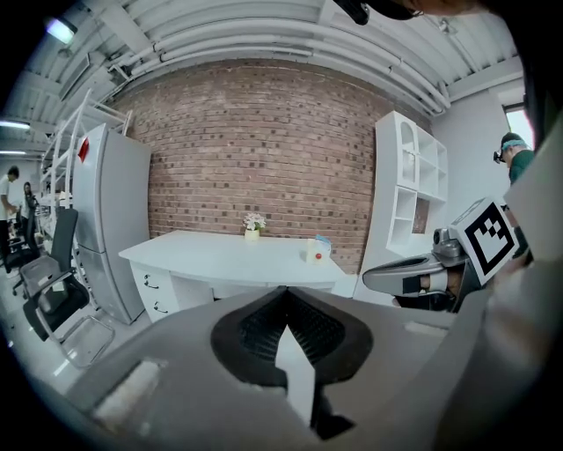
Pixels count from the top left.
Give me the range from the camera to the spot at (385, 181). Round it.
approx. 0.91 m
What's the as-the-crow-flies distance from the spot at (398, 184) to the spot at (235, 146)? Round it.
approx. 1.30 m
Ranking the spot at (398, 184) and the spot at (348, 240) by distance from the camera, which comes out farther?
the spot at (348, 240)
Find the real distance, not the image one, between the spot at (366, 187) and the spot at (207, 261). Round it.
approx. 1.36 m
